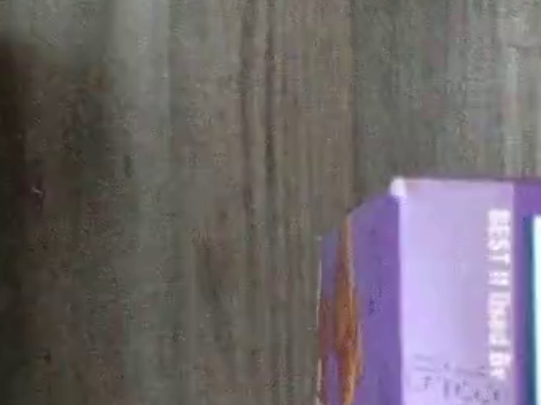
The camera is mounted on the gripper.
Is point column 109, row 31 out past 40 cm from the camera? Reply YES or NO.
YES.
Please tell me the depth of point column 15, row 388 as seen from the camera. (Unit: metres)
I'd say 0.542 m.
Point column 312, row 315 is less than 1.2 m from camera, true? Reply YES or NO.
YES.
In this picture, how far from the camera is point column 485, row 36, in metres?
I'd estimate 0.539 m.
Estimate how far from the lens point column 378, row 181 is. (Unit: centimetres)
Somewhere near 53.9 cm.
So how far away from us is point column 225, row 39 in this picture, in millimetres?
Roughly 546 mm.
